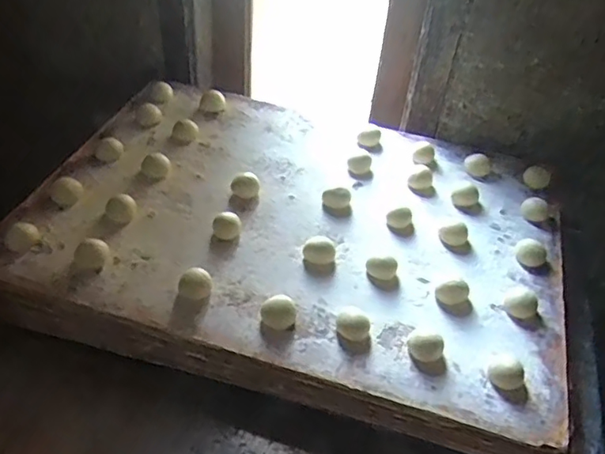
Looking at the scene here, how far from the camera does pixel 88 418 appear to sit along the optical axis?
524mm

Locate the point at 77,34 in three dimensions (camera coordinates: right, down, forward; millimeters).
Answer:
(-410, -350, 1017)

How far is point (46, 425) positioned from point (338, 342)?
0.923 feet

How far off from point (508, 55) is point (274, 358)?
1.678 feet

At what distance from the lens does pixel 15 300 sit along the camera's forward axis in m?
0.58

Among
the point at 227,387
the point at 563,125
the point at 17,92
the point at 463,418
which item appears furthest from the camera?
the point at 17,92

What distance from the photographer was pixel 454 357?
0.53 meters

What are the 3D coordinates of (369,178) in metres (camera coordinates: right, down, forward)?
(0.087, -0.063, 0.725)

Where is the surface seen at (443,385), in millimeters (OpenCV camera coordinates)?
(127, 143, 505)

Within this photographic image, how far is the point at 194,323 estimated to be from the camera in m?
0.54

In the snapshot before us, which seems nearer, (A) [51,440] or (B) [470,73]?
(A) [51,440]

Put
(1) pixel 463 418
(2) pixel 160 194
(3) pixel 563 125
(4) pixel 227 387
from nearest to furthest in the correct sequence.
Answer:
(1) pixel 463 418
(4) pixel 227 387
(2) pixel 160 194
(3) pixel 563 125

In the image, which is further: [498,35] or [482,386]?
[498,35]

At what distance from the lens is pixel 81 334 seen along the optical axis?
1.884 ft

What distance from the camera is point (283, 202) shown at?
68.8cm

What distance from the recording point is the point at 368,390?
0.50 m

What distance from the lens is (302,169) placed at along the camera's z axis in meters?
0.74

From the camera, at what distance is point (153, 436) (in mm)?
513

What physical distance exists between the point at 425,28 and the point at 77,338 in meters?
0.59

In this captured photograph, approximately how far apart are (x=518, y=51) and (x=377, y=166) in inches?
9.34

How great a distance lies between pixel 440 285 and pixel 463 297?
0.086 feet

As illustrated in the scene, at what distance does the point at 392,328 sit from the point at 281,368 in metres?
0.12

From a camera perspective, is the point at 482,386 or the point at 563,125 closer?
the point at 482,386
